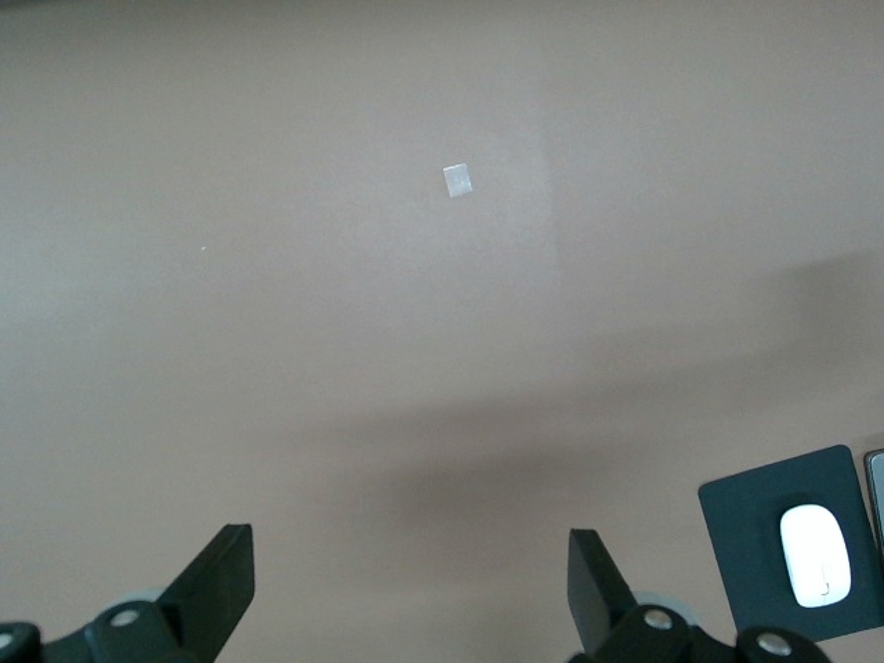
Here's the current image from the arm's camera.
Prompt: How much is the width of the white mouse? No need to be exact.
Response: ~6 centimeters

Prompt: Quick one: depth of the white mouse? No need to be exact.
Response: ~55 centimeters

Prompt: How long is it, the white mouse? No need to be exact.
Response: ~11 centimeters

